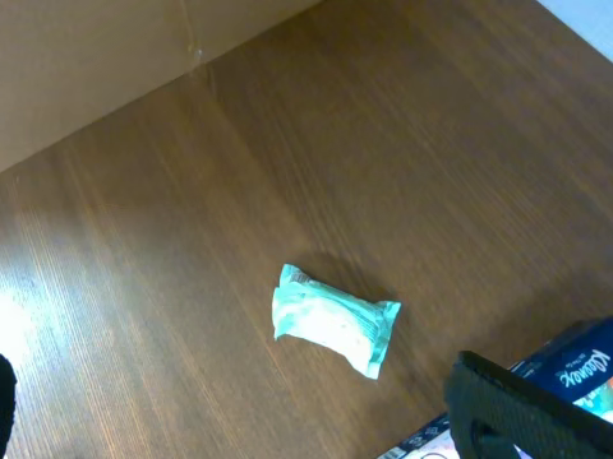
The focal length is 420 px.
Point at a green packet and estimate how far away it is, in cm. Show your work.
Location: (319, 314)
Edge pixels: (273, 301), (388, 341)
Apparent span = √((388 − 273)² + (341 − 301)²) = 122 px
Actual span ≈ 11.2 cm
Distance = focal length × actual span ÷ apparent span = 420 × 11.2 ÷ 122 = 38.6 cm
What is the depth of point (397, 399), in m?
0.39
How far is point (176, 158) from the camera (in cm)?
50.9
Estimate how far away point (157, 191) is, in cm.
49.7
